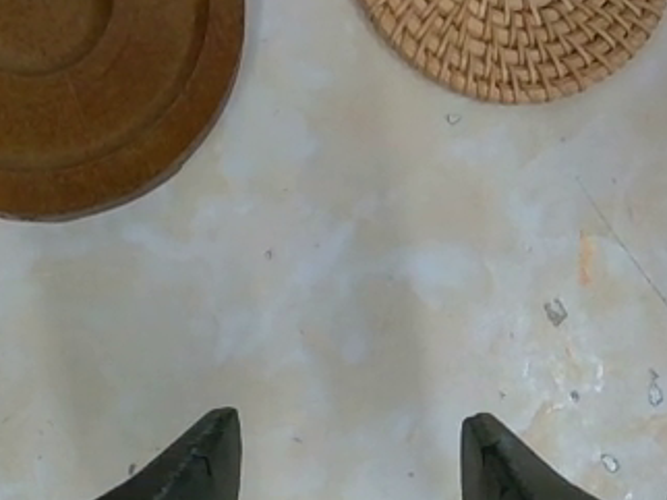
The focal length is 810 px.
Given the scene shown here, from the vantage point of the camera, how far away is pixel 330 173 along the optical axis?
0.225 m

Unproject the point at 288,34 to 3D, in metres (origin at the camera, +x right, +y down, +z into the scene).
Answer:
(-0.012, -0.058, 0.226)

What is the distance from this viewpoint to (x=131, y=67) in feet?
0.696

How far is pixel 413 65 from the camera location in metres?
0.227

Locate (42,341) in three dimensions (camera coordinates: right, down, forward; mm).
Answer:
(-76, 24, 212)

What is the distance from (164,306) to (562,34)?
0.133 m

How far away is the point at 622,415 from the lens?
0.230 m

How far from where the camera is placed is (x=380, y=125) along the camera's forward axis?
227 mm

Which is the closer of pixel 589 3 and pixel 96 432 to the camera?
pixel 96 432

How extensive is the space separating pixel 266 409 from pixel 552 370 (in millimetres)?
82

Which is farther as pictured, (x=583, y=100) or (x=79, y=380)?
(x=583, y=100)

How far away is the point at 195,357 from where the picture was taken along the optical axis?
0.711ft

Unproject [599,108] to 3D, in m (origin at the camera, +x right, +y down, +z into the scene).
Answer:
(0.076, -0.040, 0.235)

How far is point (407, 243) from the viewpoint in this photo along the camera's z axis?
22.6 cm

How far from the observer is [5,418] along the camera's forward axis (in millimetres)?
209

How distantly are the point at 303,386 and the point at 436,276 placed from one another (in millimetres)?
48

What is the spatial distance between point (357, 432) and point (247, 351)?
0.123 feet

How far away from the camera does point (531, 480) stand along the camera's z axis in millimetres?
105

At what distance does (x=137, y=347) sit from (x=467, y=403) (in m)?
0.092

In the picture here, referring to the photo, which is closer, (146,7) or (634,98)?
(146,7)

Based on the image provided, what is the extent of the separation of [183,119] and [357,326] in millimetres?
71
